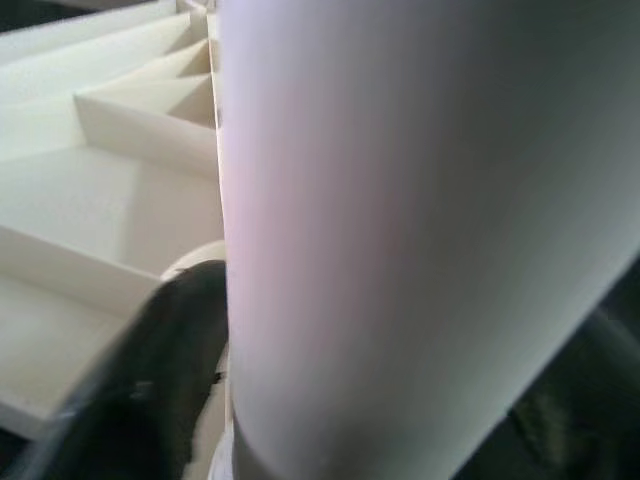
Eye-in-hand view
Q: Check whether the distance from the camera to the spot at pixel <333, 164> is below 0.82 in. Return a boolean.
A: False
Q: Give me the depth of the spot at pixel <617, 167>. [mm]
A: That's 43 mm.
